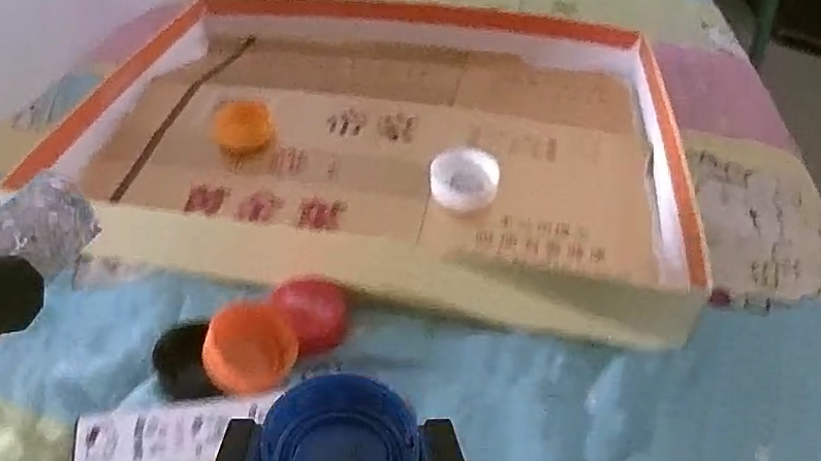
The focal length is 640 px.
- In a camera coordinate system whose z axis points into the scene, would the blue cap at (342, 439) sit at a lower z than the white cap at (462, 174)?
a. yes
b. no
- a
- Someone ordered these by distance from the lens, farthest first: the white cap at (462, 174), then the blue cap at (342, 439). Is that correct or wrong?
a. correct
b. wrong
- a
